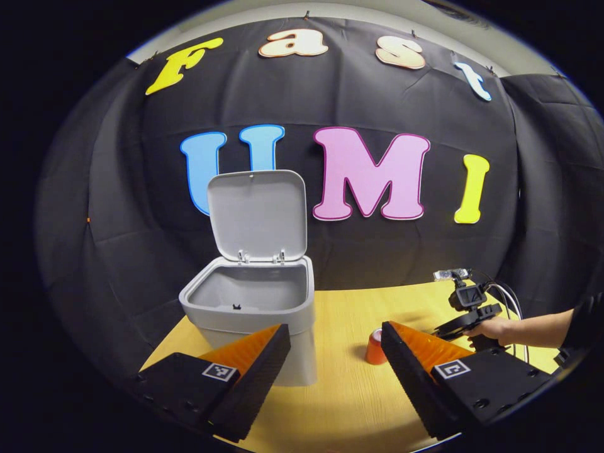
What's the depth to point (469, 249) (cm)? Use a full sentence.
Answer: The range from the camera to point (469, 249) is 62.5 cm.
What's the range from the camera to point (274, 301) (cm)? Use a full sentence.
Answer: The depth of point (274, 301) is 46.2 cm.
Camera distance of point (289, 361) (cm)? Use a full sentence.
Answer: The estimated depth of point (289, 361) from the camera is 26.5 cm.
distance point (289, 361) and point (274, 301)
In cm, please. Use a full sentence.
Answer: Point (289, 361) and point (274, 301) are 20.7 cm apart.
depth from camera for point (335, 286)
In cm, please. Use a full sentence.
Answer: Relative to the camera, point (335, 286) sits at a depth of 74.4 cm.
depth check: point (305, 250) beyond point (392, 291)? (Y/N)
Answer: N
Is point (393, 291) nearer than 100 cm to the camera or not? (Y/N)
Answer: Y
If I drew a straight line from point (393, 291) to point (469, 249), how long would it be (cm)? Use a full sentence.
Answer: The 3D distance between point (393, 291) and point (469, 249) comes to 39.8 cm.
